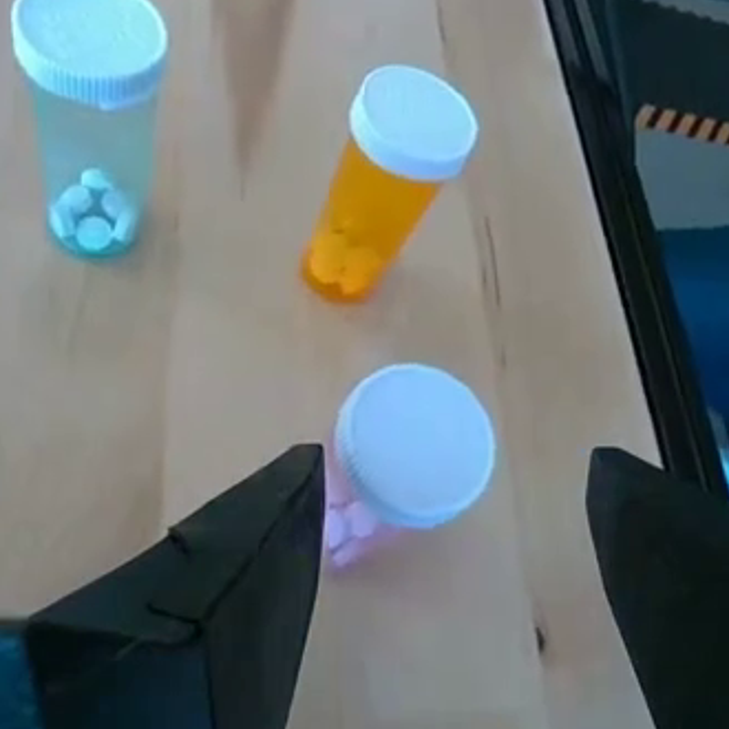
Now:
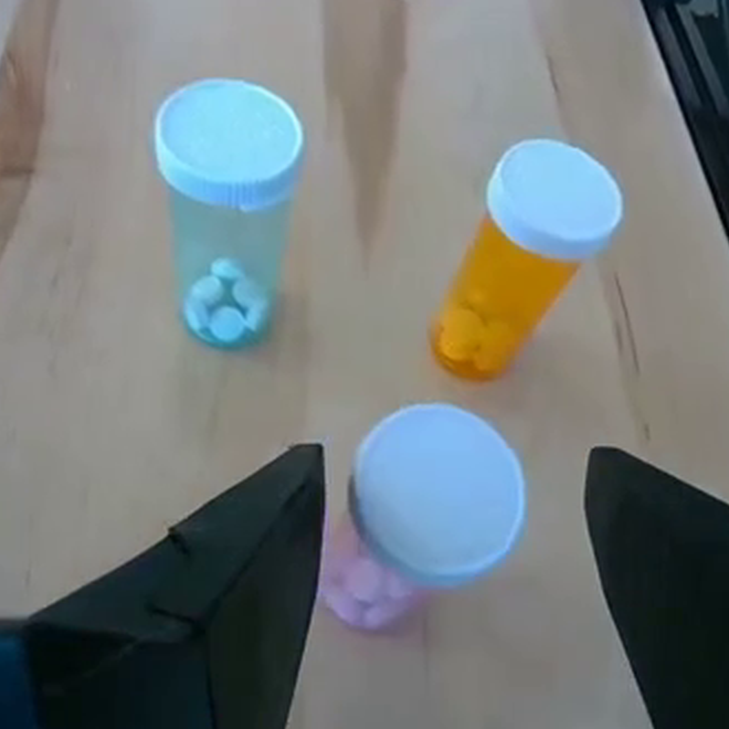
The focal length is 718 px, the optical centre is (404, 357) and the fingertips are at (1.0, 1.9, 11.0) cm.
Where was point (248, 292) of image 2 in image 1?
[117, 203]
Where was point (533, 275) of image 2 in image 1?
[396, 197]
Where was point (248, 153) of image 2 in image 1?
[109, 50]
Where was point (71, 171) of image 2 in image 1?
out of view
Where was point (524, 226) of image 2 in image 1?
[386, 148]
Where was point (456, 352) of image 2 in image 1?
[325, 275]
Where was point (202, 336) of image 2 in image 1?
[67, 245]
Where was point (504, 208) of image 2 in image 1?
[366, 129]
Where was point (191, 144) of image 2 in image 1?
[49, 36]
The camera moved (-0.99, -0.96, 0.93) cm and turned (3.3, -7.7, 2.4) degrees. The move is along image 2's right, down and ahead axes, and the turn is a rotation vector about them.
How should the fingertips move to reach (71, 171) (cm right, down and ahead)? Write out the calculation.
Same point in image 1: out of view, so can't triangulate
Estimated depth ~ 21.0 cm
Right of the camera = (x - centre x) * depth / focal length = (71 - 404) * 21.0 / 718 = -9.7 cm
Down from the camera = (y - centre y) * depth / focal length = (171 - 357) * 21.0 / 718 = -5.4 cm
From the fingertips = (right, down, depth) - fingertips = (-9.7, -5.4, 21.0) - (1.0, 1.9, 11.0) = (-10.7, -7.3, 10.0) cm
Between the fingers? no
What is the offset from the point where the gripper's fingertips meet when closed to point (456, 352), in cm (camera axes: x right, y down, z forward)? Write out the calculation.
Same point in image 1: (325, 275)
Lens distortion: small
Corrected for the turn = (325, 275) rotated by (-3.3, 7.7, -2.4) degrees = (419, 318)
Shift in x = 419 - 456 = -37 px
Pixels from centre = 419 - 404 = 15 px
Depth = (focal length * move right - pixels from centre * move ahead) / shift = (718 * (-0.99) - 15 * 0.93) / (-37) = (-710.82 - 13.95) / (-37) = -724.77 / (-37) = 19.6 cm
Right of the camera = (x - centre x) * depth / focal length = (456 - 404) * 19.6 / 718 = 1.4 cm
Down from the camera = (y - centre y) * depth / focal length = (352 - 357) * 19.6 / 718 = -0.1 cm
From the fingertips = (right, down, depth) - fingertips = (1.4, -0.1, 19.6) - (1.0, 1.9, 11.0) = (0.4, -2.0, 8.6) cm
Between the fingers? no
